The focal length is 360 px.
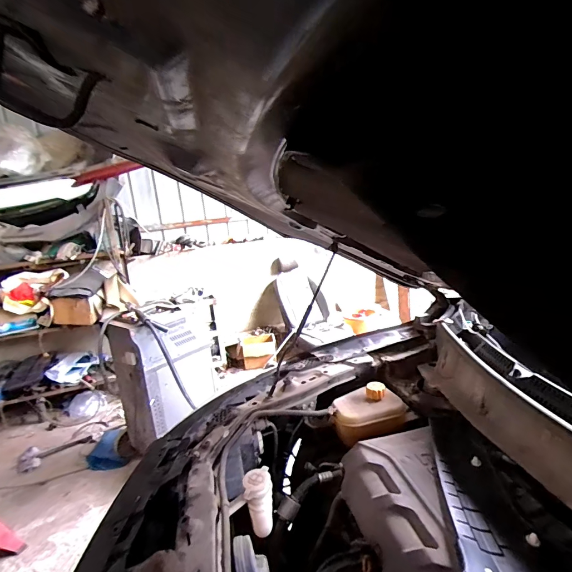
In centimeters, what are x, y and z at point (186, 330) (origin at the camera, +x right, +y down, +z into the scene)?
(-63.7, 28.4, 230.9)

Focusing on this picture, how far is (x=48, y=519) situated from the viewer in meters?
2.03

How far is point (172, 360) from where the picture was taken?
87.05 inches

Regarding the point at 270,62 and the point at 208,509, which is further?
the point at 208,509

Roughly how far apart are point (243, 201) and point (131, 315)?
1.59 metres

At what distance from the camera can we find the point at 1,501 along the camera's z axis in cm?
202.4

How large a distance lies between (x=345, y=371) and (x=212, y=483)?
0.47 meters

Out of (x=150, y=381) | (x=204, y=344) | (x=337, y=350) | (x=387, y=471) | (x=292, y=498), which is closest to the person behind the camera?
(x=387, y=471)

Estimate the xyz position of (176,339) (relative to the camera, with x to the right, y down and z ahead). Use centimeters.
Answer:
(-67.8, 32.9, 223.2)

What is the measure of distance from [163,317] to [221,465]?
158.7 centimetres

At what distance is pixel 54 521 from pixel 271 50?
8.355 feet

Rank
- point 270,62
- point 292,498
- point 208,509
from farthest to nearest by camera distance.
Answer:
point 292,498, point 208,509, point 270,62

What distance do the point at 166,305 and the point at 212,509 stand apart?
182.9 cm

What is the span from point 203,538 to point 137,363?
1.68 metres

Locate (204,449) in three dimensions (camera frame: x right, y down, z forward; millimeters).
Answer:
(-191, 382, 843)

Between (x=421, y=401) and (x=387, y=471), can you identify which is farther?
(x=421, y=401)

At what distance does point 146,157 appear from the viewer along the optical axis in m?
0.69

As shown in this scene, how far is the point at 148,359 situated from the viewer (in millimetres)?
2111

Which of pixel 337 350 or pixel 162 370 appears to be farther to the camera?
pixel 162 370

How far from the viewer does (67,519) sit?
1.99 m

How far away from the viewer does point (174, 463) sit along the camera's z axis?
819mm

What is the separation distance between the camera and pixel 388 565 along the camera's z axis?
61.8cm

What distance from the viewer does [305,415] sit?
0.99 metres
